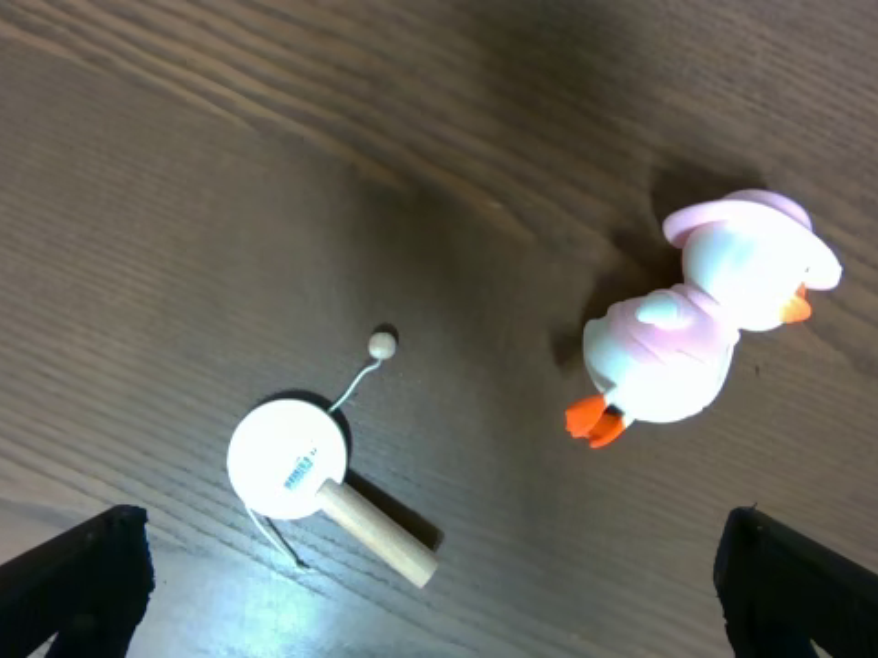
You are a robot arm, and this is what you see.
The wooden handle at 353,512 lies roughly 0.16 meters from the fingertips.
Straight-line range from the fingertips to the pink-and-white toy at 659,346: 0.16 meters.
